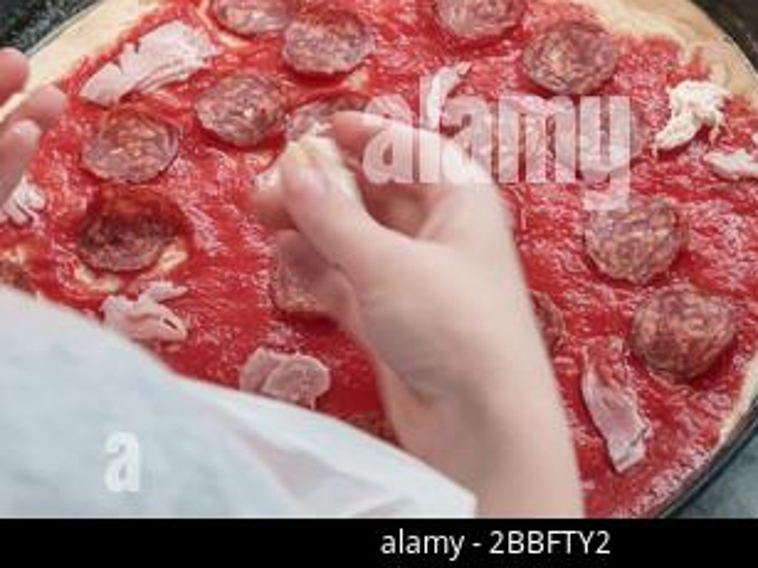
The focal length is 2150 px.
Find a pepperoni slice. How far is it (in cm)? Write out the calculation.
Location: (127, 228)
Edges: (77, 250), (179, 211)
Span in pixels = √((179 − 77)² + (250 − 211)²) = 109 px
Real span ≈ 4.4 cm
Distance from the camera = focal length × real span / span in pixels = 2150 × 4.4 / 109 = 86.8 cm
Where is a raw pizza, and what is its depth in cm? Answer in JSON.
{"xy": [356, 43], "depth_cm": 93.4}
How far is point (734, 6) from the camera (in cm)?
91.6
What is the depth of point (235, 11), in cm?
95.1
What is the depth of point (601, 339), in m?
0.84
